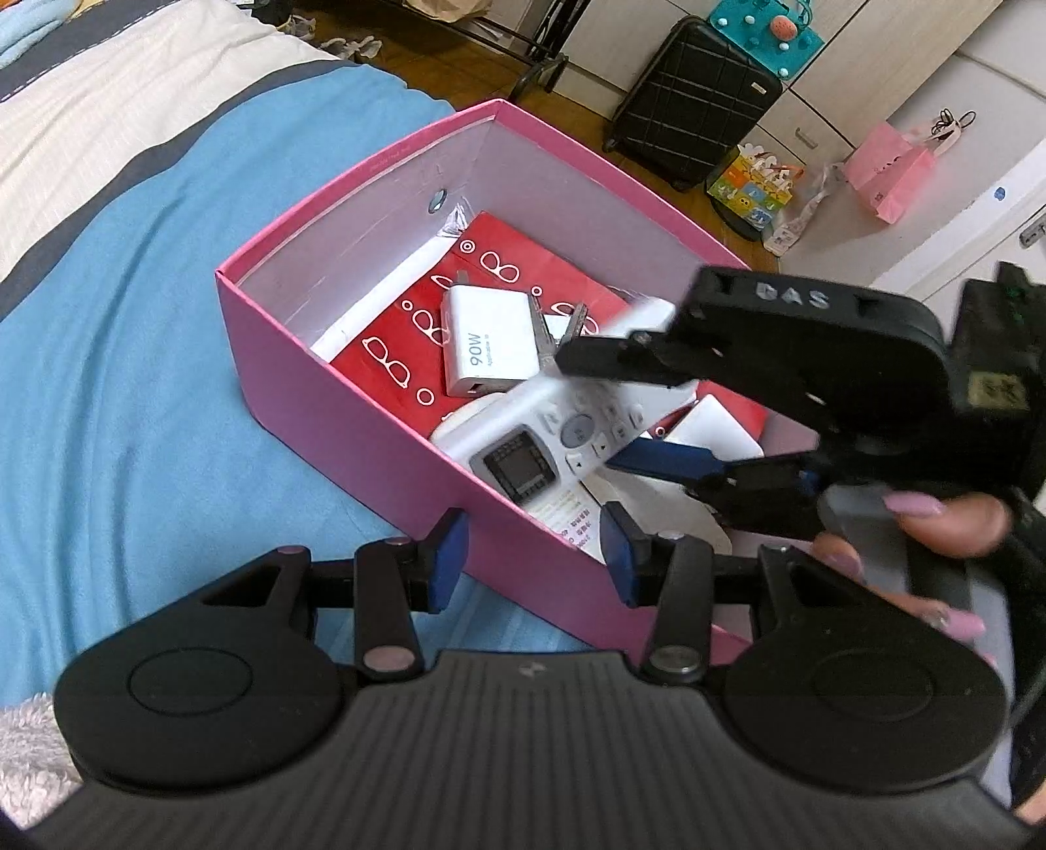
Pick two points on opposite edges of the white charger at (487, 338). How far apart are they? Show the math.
Real size ≈ 4.6 cm
Opposite edges: (446, 342), (534, 335)
Size in the image = √((534 - 446)² + (342 - 335)²) = 88 px
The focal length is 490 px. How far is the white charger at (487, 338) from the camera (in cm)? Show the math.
Depth = focal length × real size / size in the image = 490 × 4.6 / 88 = 25.6 cm
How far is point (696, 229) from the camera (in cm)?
25.5
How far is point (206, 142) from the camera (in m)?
0.275
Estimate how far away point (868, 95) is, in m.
1.064
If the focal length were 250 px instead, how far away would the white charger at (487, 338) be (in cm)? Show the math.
Depth = focal length × real size / size in the image = 250 × 4.6 / 88 = 13.1 cm
